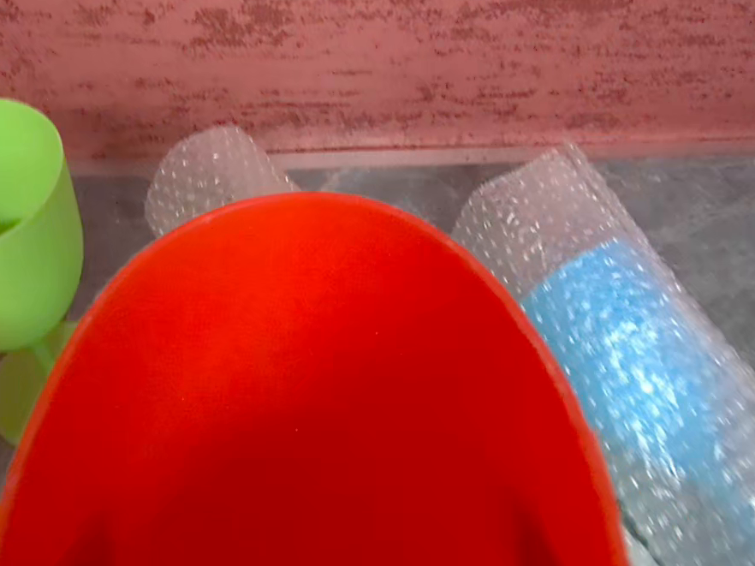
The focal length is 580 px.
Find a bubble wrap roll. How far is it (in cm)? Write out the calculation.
Pixel: (215, 170)
Opposite edges: (147, 194), (266, 155)
Span in the image = √((266 - 147)² + (194 - 155)²) = 125 px
True span ≈ 7.4 cm
Depth = focal length × true span / span in the image = 580 × 7.4 / 125 = 34.3 cm
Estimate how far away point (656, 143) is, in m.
0.509
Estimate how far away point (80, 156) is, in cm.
47.7
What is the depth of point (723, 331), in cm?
39.0
